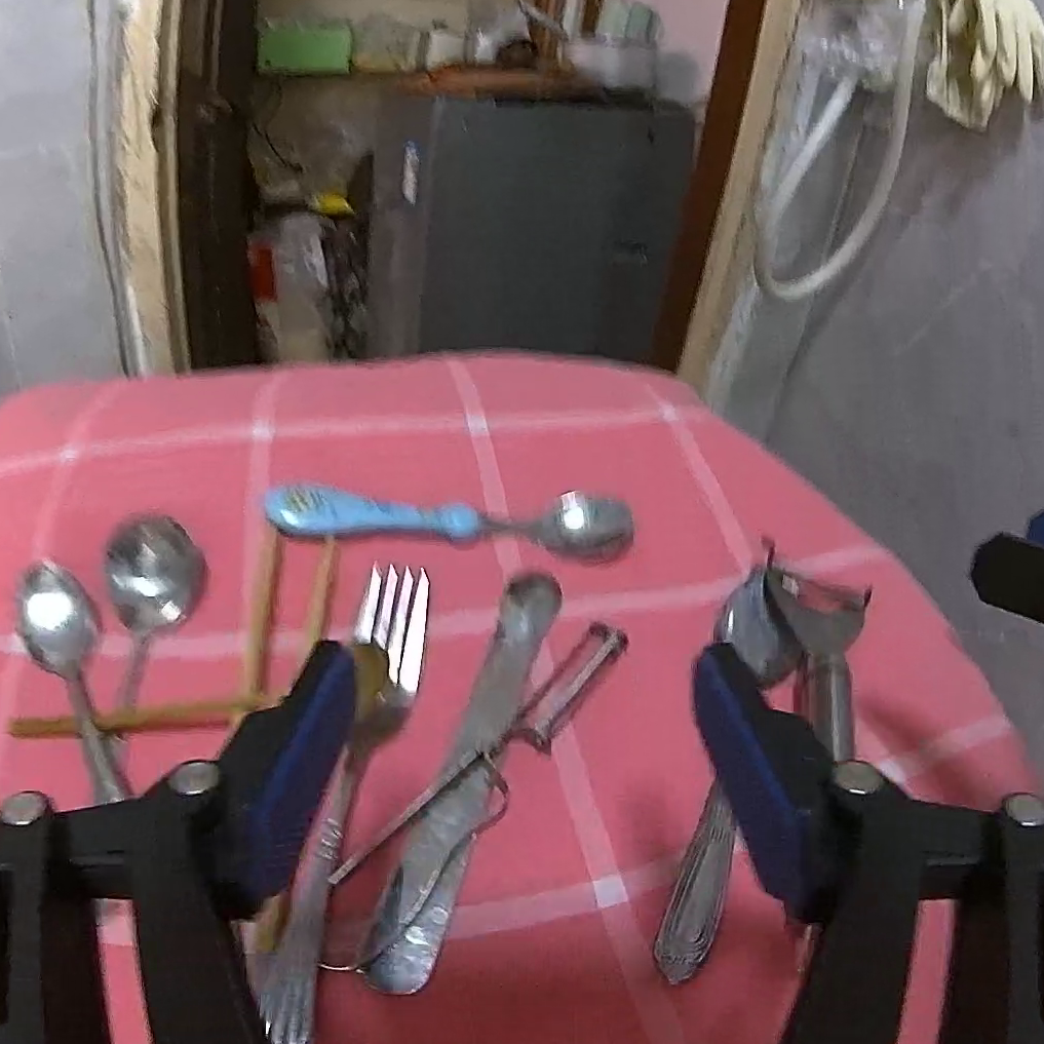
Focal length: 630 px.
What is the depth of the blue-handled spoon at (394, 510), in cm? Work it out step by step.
Real span: about 15.1 cm
Endpoints: (264, 500), (632, 530)
Span in pixels = sqrt((632 - 264)^2 + (530 - 500)^2) = 369 px
Depth = focal length * real span / span in pixels = 630 * 15.1 / 369 = 25.8 cm
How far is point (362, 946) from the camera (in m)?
0.14
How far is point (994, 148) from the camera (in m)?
0.45
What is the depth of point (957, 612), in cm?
58.5
